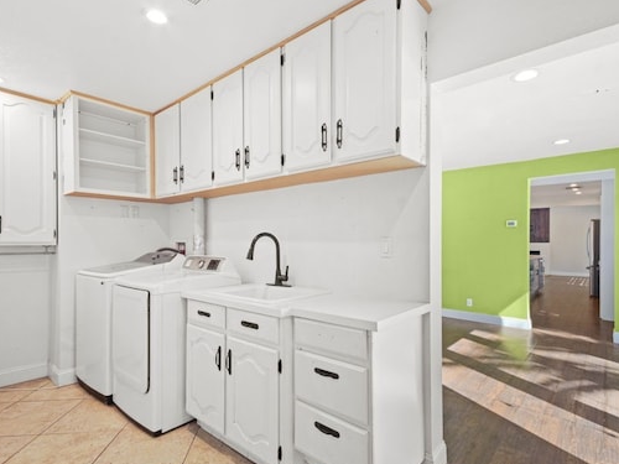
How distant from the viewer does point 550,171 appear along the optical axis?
4.70m

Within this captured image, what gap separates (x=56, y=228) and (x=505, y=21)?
340 centimetres

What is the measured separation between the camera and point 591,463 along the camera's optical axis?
1843 millimetres

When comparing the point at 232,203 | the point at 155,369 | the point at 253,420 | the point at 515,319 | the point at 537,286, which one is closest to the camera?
the point at 253,420

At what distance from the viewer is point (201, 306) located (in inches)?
81.9

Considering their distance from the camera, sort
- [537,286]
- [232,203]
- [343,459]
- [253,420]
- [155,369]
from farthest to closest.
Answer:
[537,286], [232,203], [155,369], [253,420], [343,459]

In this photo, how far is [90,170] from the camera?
312 centimetres

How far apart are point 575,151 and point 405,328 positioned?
434 centimetres

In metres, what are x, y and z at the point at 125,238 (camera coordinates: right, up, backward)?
(-1.75, -0.06, -3.31)

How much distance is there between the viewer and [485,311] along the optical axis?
503 cm

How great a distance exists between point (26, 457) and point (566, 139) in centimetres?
540

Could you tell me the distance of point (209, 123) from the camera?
255 cm

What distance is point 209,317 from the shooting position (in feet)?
6.61

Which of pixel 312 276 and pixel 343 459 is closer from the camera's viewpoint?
pixel 343 459

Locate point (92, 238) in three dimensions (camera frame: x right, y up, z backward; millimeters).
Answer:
(-1941, -59, -3099)

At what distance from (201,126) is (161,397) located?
1.89 metres

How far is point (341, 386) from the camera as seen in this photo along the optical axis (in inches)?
56.8

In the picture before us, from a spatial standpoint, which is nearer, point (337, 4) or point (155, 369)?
point (337, 4)

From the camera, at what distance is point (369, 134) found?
1.65 metres

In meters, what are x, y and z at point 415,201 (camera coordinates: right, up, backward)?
(0.56, 0.16, -1.85)

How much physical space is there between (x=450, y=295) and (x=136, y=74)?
495 centimetres

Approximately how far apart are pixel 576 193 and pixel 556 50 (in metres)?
9.46

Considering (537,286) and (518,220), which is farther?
(537,286)
